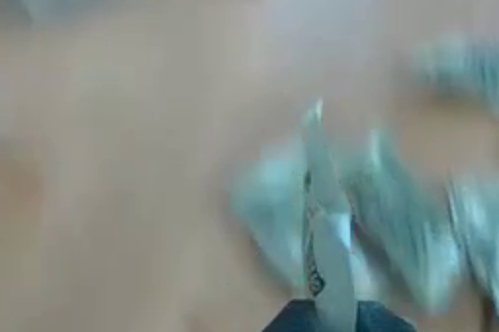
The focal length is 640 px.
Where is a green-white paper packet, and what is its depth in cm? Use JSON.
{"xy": [402, 217], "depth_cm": 18.7}
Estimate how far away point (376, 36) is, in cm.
23.3
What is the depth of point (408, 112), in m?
0.217
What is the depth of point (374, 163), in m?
0.195
